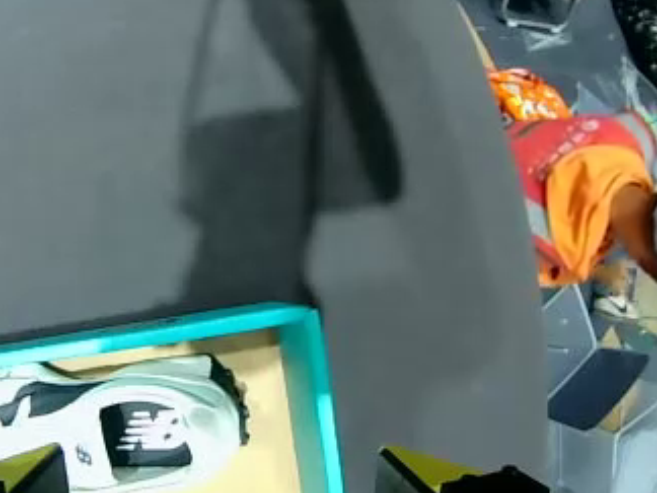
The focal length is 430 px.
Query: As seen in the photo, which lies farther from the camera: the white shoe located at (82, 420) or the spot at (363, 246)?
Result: spot at (363, 246)
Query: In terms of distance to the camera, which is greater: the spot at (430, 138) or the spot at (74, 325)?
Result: spot at (430, 138)
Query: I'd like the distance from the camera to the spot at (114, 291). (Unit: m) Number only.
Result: 0.330
